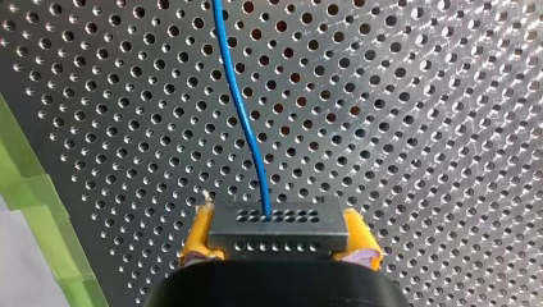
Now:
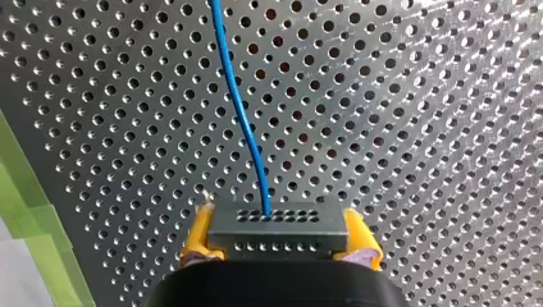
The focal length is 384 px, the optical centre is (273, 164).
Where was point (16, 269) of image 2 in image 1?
[14, 241]
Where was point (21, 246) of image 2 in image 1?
[18, 217]
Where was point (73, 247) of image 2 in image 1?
[71, 218]
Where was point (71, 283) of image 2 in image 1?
[70, 254]
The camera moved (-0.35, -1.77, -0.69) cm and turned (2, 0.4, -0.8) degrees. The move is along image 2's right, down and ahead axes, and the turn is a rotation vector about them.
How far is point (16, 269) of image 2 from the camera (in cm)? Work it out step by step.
Same point in image 1: (14, 241)
Lens distortion: small
Corrected for the turn = (14, 241) rotated by (-2, -0.4, 0.8) degrees = (7, 252)
Disparity in y = 252 - 269 = -17 px
Pixels from centre = 252 - 164 = 88 px
Depth = (focal length * move down - pixels from centre * move ahead) / disparity = (384 * (-1.77) - 88 * (-0.69)) / (-17) = (-679.68 - (-60.72)) / (-17) = -618.96 / (-17) = 36.4 cm
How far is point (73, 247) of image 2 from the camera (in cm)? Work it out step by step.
Same point in image 1: (71, 218)
Lens distortion: small
Corrected for the turn = (71, 218) rotated by (-2, -0.4, 0.8) degrees = (66, 229)
Disparity in y = 229 - 247 = -18 px
Pixels from centre = 229 - 164 = 65 px
Depth = (focal length * move down - pixels from centre * move ahead) / disparity = (384 * (-1.77) - 65 * (-0.69)) / (-18) = (-679.68 - (-44.85)) / (-18) = -634.83 / (-18) = 35.3 cm
